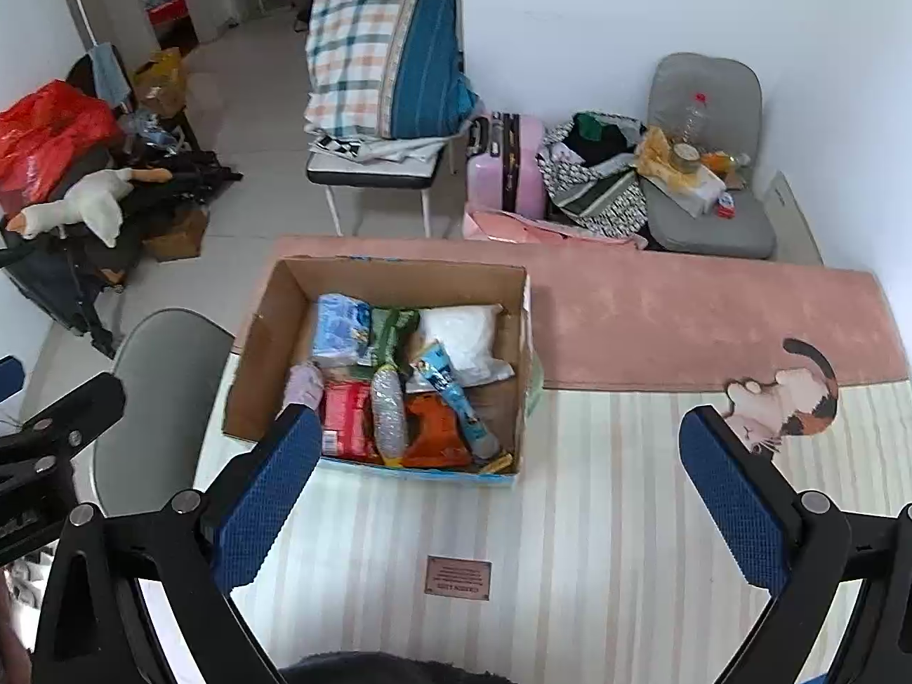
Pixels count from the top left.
Tell me if the pink case at pixel <503, 176> is wider than 0.1m. Yes or no?
Yes.

I'm trying to figure out if the pink case at pixel <503, 176> or the cardboard box at pixel <180, 243> is closer to the camera. Which?
The pink case.

